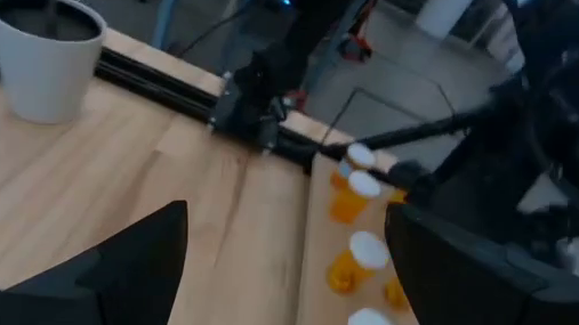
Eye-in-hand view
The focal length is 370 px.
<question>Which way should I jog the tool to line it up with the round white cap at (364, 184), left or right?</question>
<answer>right</answer>
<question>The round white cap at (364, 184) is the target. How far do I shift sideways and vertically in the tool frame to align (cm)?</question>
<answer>13.5 centimeters right; 15.4 centimeters down</answer>
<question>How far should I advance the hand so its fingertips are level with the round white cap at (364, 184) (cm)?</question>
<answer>37.3 centimeters</answer>
